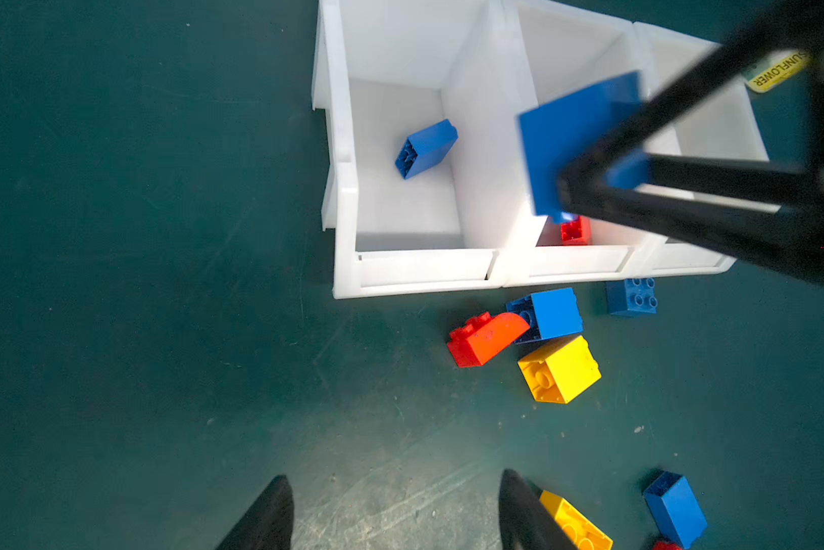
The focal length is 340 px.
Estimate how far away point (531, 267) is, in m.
0.24
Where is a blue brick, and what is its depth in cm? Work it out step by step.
Location: (426, 148)
Opposite edges: (395, 164), (457, 133)
Apparent span = √((457 - 395)² + (164 - 133)²) = 69 px
True span ≈ 4.9 cm
Depth = focal length · true span / apparent span = 340 · 4.9 / 69 = 24.1 cm
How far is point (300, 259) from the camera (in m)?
0.23
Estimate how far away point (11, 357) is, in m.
0.18
